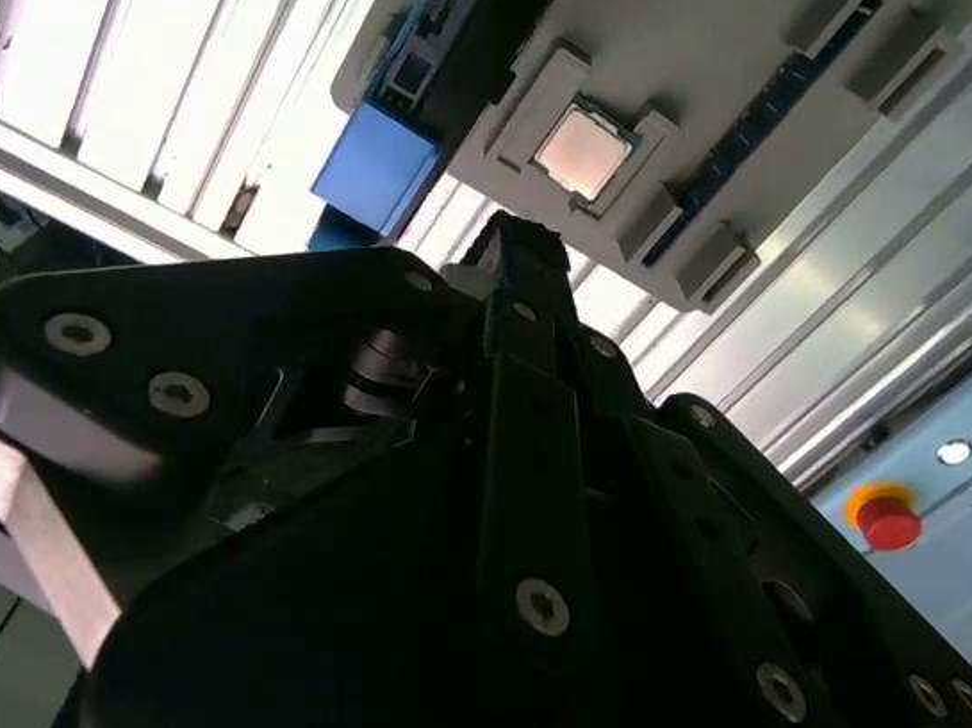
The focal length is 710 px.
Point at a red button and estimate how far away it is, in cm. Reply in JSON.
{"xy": [890, 527], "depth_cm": 37.2}
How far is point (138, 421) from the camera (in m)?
0.073
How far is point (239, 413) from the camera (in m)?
0.080
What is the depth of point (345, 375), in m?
0.115
